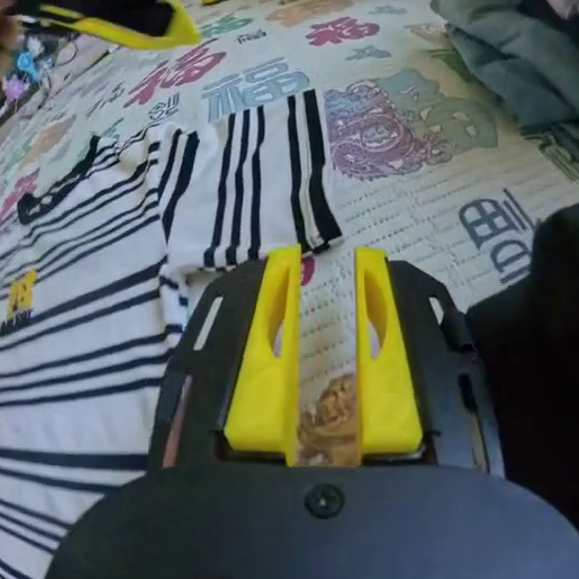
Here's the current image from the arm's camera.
Which of these two is further from the camera: the spot at pixel (358,188), the spot at pixel (458,213)?

It's the spot at pixel (358,188).

Which of the spot at pixel (92,154) or the spot at pixel (378,53) is the shorter distance from the camera?

The spot at pixel (378,53), I think.

How far does the spot at pixel (424,258) lie from the point of view of this shot?

Maybe 168 mm.

distance from the spot at pixel (424,258) to the spot at pixel (92,154)?

Around 390 mm.

Which one is farther, camera-wise: the spot at pixel (118,196) or the spot at pixel (86,132)?

The spot at pixel (86,132) sits farther back.

Now find how far the spot at pixel (118,196) is from the spot at pixel (458,213).

It's about 303 mm.

